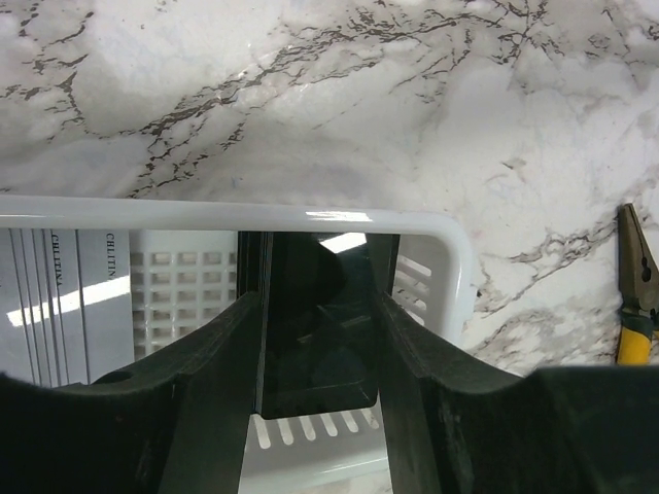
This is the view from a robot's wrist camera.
Roughly how far is pixel (458,382) from pixel (395,169) in the actual scene? A rough figure will do. Say it as you would aloud.
twelve centimetres

Pick the farther one: pixel (560,362) or pixel (426,387).
pixel (560,362)

distance pixel (131,84) and pixel (560,362)
A rough figure will do. Say it as you would aloud.
twenty-seven centimetres

Give me the range from the camera to pixel (88,236). A rough figure will do. Say it as you would aloud.
thirteen centimetres

What's the as-the-crow-flies distance from pixel (426,387) to pixel (88,236)? A rough figure will do. Say it as you would aloud.
twelve centimetres

In this picture, how far from the camera is pixel (458,382)? A rough figure will do. Say it as you would aloud.
seven centimetres

Where along the depth axis is pixel (395,169), counting from the camera? A rough figure will do. Say it as you would aloud.
eighteen centimetres

Compare pixel (131,84) with pixel (318,147): which one is closer to the camera?
pixel (131,84)

